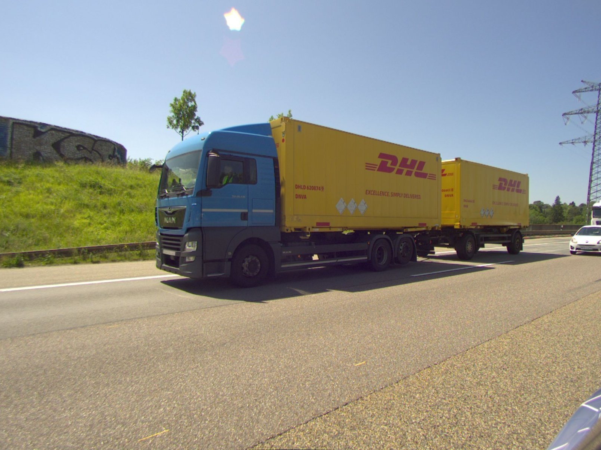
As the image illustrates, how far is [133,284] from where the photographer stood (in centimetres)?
853

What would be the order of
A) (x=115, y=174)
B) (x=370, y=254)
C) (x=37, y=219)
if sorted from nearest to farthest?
(x=370, y=254) → (x=37, y=219) → (x=115, y=174)

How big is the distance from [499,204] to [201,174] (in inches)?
571

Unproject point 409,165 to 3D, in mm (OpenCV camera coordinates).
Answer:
(3640, -1909, 12483)

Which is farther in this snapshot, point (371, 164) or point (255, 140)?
point (371, 164)

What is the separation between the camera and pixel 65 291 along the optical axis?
766 cm

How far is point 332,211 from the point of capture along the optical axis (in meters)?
10.1

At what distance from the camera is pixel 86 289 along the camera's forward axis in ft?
25.9

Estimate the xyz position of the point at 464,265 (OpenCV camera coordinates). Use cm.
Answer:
(575, 137, 1324)

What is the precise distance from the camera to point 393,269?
39.0ft

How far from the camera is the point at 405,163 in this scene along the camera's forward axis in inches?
487

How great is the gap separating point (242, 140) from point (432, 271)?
22.5 ft

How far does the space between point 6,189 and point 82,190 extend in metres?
3.09

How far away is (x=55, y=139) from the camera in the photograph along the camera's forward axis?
21009mm

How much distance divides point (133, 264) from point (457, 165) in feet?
42.2

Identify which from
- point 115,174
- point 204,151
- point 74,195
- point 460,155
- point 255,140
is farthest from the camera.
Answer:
point 115,174

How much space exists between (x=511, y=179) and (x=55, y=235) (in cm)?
2067

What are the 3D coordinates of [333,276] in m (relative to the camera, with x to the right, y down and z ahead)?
(0.89, 1.35, 10.11)

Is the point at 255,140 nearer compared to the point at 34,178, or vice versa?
the point at 255,140

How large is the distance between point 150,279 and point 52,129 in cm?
1676

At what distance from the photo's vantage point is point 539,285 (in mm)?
8990

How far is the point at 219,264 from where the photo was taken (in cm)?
813

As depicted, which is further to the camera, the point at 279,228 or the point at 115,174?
the point at 115,174
